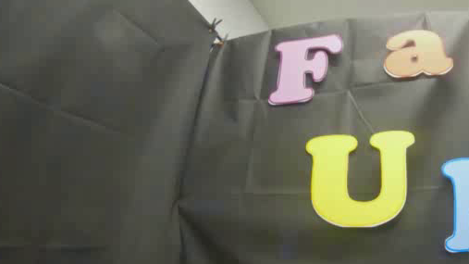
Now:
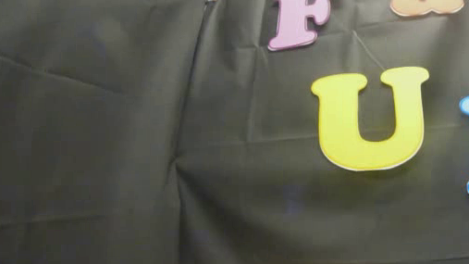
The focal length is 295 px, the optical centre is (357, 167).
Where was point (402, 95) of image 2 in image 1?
[389, 159]
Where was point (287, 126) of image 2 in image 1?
[282, 180]
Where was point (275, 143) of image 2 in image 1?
[271, 195]
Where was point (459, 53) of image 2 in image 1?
[445, 115]
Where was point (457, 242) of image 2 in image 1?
out of view
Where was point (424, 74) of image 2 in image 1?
[410, 139]
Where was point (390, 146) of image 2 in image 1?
[376, 206]
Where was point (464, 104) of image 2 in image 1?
[446, 168]
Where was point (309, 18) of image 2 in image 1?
[307, 74]
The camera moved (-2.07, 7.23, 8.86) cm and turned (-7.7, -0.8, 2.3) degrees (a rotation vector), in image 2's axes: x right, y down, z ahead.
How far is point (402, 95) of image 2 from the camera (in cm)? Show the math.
Match in image 1: (389, 159)
Lens distortion: too large to triangulate
Depth by eye ≈ 84.6 cm
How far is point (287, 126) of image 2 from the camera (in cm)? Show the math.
Match in image 1: (282, 180)
Lens distortion: too large to triangulate
Depth by eye ≈ 90.1 cm
